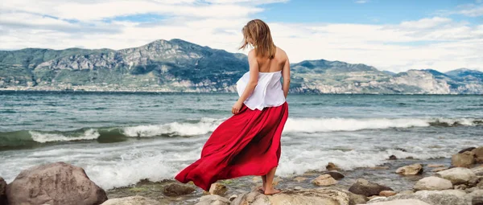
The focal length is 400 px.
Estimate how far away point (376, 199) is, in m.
6.793
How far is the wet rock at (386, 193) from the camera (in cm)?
797.3
